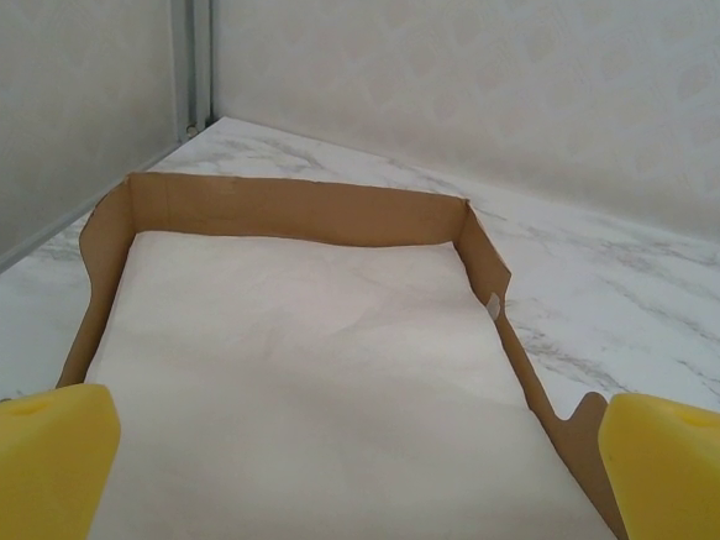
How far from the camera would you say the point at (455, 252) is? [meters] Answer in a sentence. It's about 0.314 m away.
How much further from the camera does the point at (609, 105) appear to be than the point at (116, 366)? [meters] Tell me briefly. by 0.220 m
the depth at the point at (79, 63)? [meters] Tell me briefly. Roughly 0.347 m.
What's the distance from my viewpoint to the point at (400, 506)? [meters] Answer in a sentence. It's about 0.179 m away.
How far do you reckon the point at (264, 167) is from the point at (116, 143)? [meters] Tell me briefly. Estimated: 0.130 m.
